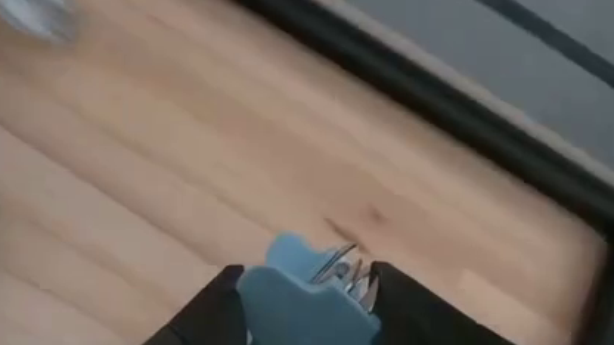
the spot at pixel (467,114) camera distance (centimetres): 28.4
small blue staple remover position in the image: (307,330)
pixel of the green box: no green box visible
